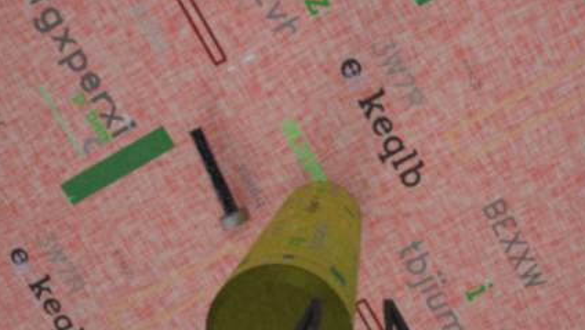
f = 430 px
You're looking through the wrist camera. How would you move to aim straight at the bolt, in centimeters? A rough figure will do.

Left: 8 centimetres / up: 1 centimetre

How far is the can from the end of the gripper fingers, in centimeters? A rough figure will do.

Approx. 2 centimetres

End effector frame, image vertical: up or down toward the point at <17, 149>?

Up

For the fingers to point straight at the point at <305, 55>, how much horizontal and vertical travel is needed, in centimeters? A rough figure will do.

Left: 3 centimetres / up: 9 centimetres

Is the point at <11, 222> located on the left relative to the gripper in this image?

Yes

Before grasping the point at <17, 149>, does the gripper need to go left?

Yes

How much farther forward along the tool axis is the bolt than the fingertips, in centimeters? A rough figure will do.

Approx. 13 centimetres

